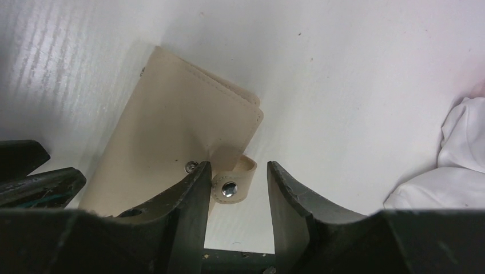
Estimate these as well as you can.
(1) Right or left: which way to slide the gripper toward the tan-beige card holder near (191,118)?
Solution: Left.
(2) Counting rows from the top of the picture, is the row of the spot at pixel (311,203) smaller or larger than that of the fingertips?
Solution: Larger.
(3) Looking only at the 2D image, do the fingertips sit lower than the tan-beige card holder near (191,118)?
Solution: Yes.
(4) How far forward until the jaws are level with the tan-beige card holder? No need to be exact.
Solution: About 18 mm.
